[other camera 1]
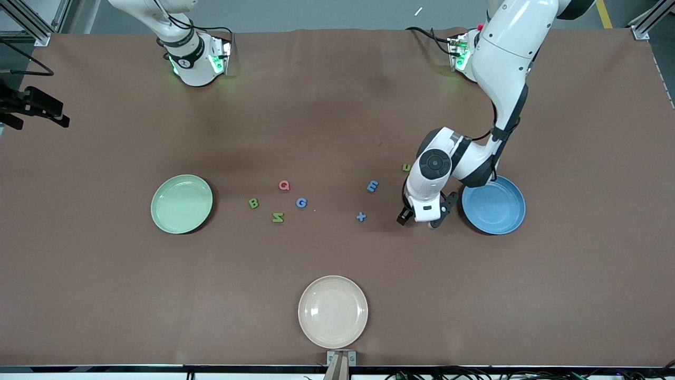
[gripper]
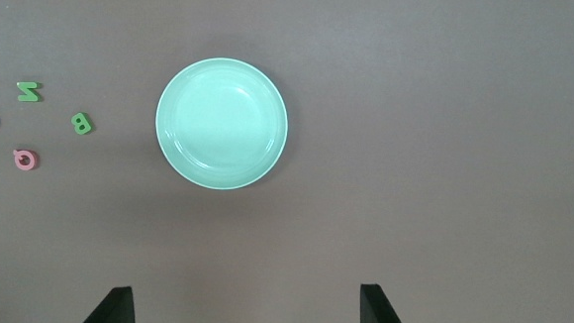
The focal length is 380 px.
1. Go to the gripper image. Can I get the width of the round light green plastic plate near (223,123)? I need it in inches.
8 in.
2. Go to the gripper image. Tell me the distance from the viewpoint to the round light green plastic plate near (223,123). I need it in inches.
23 in.
